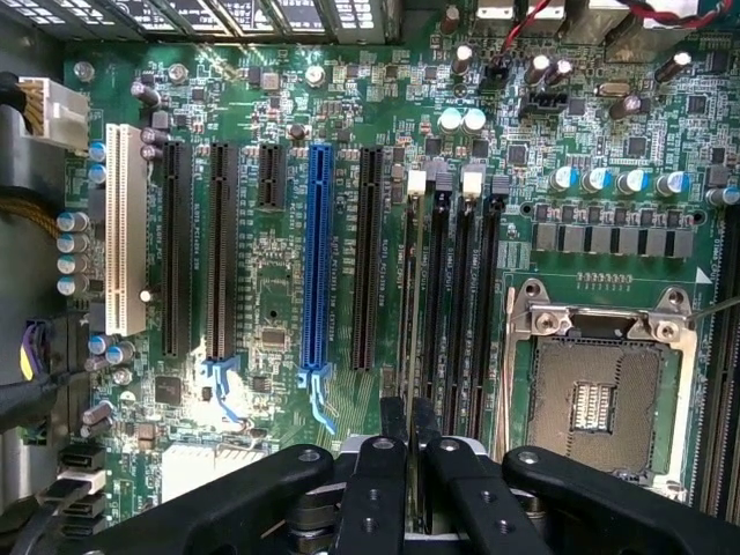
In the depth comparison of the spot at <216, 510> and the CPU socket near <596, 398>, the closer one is the spot at <216, 510>.
